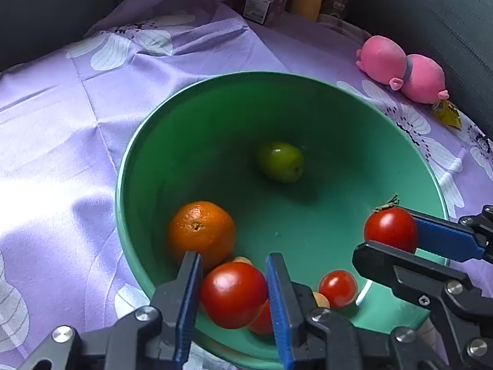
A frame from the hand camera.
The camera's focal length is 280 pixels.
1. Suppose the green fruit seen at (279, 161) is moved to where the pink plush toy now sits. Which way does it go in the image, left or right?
Right
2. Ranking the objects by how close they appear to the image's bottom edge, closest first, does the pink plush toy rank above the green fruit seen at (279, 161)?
No
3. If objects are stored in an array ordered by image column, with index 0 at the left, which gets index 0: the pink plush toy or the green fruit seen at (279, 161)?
The green fruit
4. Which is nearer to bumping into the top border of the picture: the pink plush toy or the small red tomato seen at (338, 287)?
The pink plush toy
